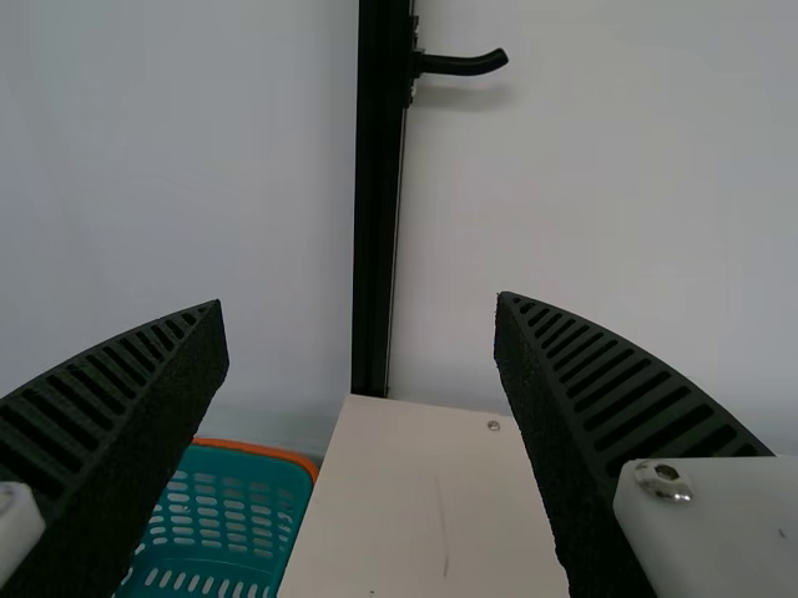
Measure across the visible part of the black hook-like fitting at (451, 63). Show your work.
Real size ≈ 7.8 cm
Endpoints: (414, 65), (507, 61)
Size in the image = √((507 - 414)² + (65 - 61)²) = 93 px
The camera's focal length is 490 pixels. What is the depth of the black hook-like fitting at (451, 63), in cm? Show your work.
Distance = focal length × real size / size in the image = 490 × 7.8 / 93 = 41.1 cm
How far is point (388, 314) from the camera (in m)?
0.523
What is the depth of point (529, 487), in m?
0.469
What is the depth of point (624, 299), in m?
0.535
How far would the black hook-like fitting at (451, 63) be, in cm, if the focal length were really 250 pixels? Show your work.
Distance = focal length × real size / size in the image = 250 × 7.8 / 93 = 21.0 cm
